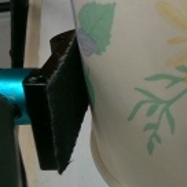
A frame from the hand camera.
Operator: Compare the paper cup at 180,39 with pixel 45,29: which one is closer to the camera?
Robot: The paper cup at 180,39.
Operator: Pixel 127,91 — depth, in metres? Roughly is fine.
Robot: 0.08 metres.
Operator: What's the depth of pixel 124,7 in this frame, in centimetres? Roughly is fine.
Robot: 7 centimetres.
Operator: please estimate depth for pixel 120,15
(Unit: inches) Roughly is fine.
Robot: 3 inches.
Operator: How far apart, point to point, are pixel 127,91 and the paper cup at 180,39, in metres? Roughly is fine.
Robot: 0.02 metres.
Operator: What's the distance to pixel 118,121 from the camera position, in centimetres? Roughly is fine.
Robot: 9 centimetres.
